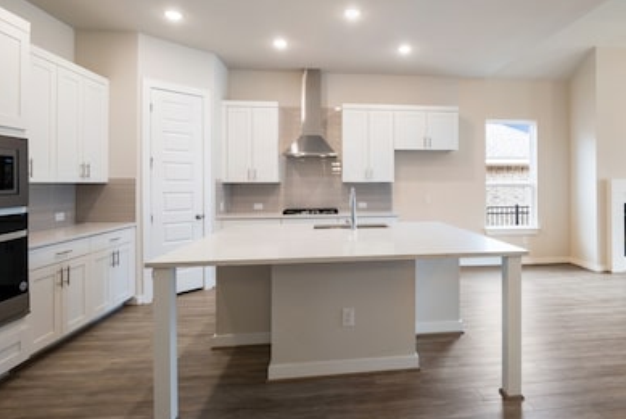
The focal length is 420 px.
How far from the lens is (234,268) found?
3.38 meters

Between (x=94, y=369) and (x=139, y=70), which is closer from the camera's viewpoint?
(x=94, y=369)

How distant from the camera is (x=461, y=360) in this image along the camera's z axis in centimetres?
286

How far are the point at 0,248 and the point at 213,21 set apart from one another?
103 inches

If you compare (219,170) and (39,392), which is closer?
(39,392)

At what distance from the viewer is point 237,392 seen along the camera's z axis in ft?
8.75

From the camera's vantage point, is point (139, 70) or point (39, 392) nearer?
point (39, 392)

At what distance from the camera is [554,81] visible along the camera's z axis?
232 inches

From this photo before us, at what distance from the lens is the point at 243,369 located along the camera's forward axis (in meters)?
2.97

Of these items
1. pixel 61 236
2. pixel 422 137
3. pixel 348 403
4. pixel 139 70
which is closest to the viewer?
pixel 348 403

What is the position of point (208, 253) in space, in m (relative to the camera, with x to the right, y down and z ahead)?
(-0.54, 0.23, 2.41)

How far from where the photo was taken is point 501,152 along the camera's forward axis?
20.4ft

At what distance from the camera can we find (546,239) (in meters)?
6.00

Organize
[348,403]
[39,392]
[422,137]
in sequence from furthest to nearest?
1. [422,137]
2. [39,392]
3. [348,403]

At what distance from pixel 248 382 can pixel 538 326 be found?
2.44 meters

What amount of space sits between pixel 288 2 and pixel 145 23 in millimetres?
1605

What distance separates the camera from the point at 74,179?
4153 millimetres

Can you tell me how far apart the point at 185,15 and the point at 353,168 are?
2.69 metres

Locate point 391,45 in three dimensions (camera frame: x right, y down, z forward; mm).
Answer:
(937, -1896, 4614)

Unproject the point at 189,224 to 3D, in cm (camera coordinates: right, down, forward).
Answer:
(-136, 16, 510)

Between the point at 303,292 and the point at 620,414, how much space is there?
1.91 metres

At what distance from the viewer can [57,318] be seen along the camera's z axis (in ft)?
11.5

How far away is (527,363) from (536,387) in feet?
1.17
